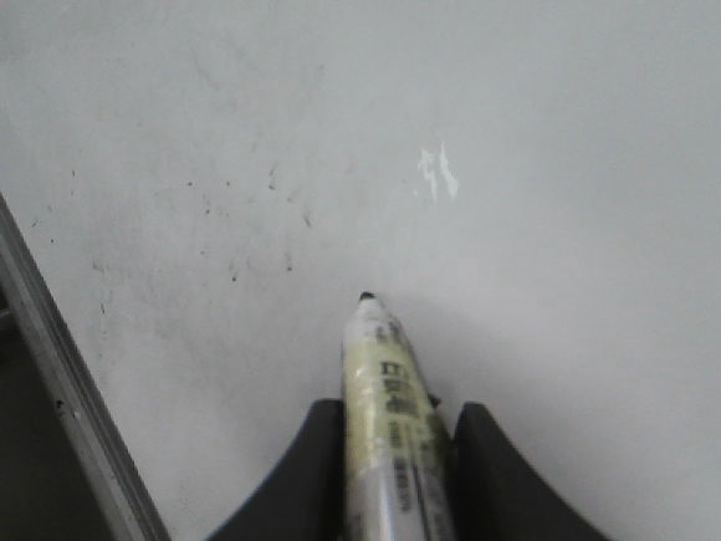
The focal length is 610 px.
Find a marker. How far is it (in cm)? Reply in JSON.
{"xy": [399, 522], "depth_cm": 8.1}
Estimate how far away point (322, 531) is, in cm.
7.6
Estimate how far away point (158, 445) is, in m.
0.214
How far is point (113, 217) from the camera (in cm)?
23.7
